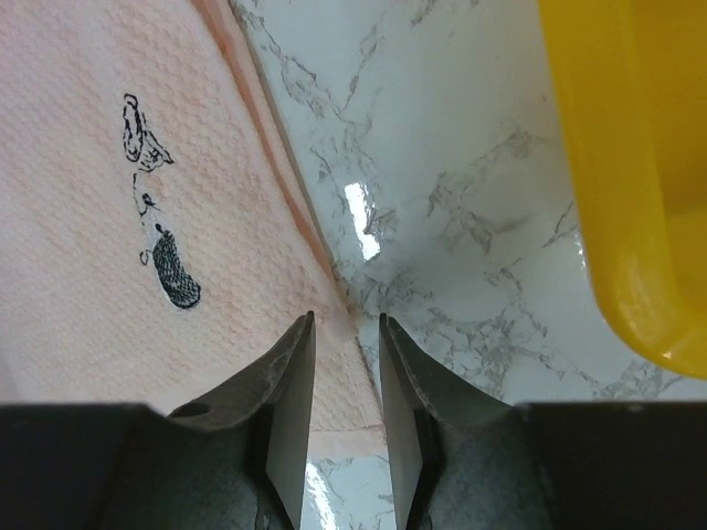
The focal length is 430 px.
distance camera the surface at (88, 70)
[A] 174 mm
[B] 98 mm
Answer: A
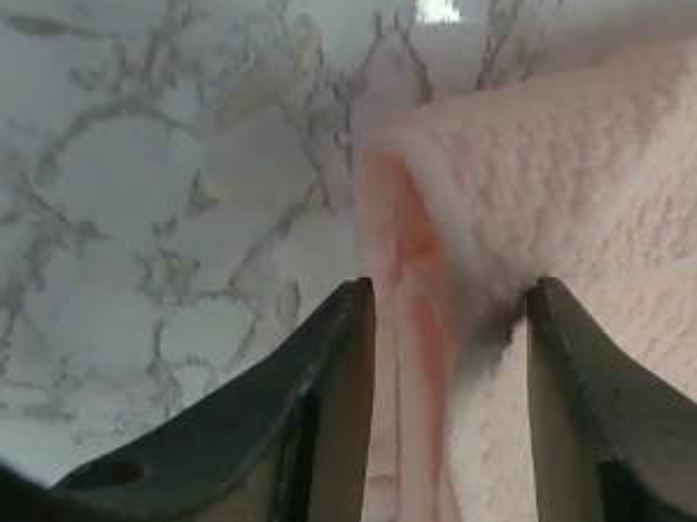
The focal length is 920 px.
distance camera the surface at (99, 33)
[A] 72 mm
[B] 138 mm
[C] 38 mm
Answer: B
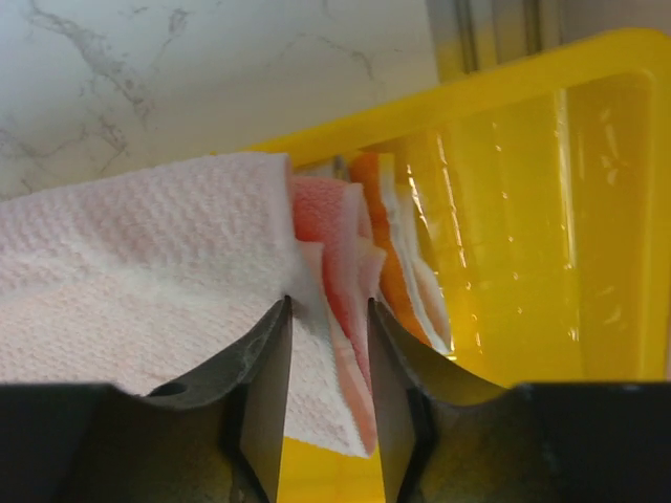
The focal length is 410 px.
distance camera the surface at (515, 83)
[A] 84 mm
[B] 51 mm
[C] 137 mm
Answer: C
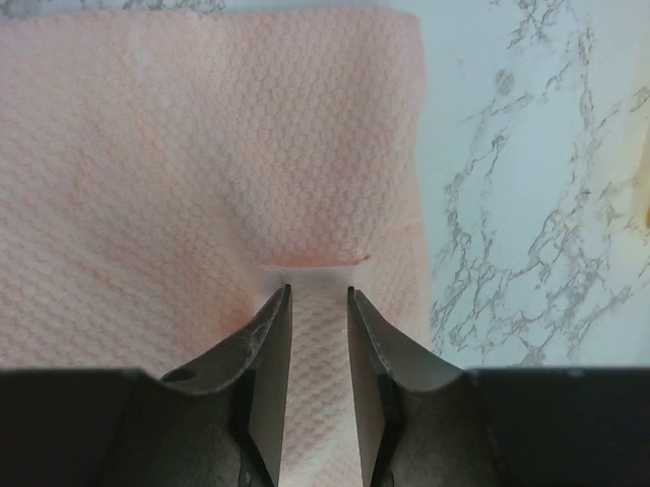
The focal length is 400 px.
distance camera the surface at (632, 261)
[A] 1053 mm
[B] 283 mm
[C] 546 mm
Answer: B
